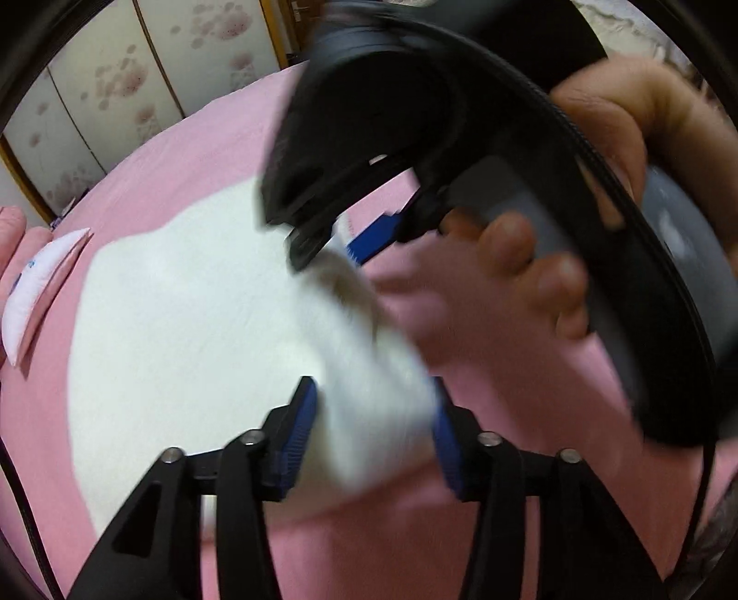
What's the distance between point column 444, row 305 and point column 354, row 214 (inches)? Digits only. 5.0
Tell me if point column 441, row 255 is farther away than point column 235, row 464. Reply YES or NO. YES
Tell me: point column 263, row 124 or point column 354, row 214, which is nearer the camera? point column 354, row 214
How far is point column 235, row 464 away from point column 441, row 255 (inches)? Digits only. 8.0
